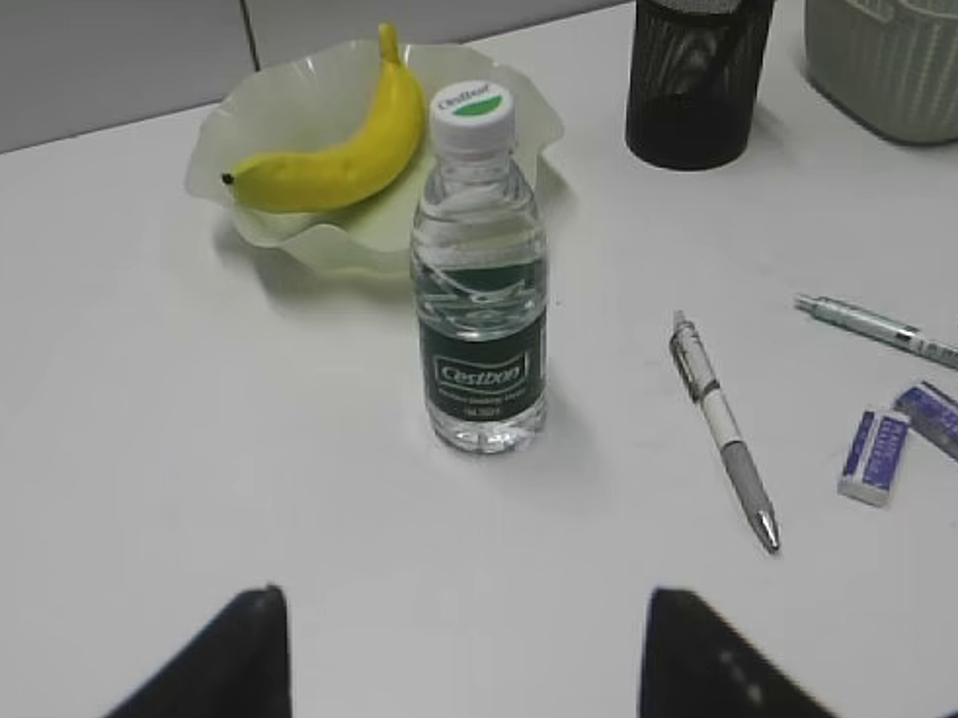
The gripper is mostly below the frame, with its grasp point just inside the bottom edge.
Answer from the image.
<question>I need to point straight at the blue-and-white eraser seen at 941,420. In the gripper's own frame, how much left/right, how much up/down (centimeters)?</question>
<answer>right by 22.2 cm, then down by 9.2 cm</answer>
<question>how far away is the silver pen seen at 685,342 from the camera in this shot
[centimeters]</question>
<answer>49.3 cm</answer>
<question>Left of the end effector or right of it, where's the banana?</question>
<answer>left</answer>
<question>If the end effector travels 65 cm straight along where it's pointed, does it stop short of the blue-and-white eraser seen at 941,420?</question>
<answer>no</answer>
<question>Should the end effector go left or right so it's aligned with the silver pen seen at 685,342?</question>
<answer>right</answer>
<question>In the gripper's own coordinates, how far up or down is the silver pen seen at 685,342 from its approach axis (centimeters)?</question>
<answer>down by 7.5 cm</answer>
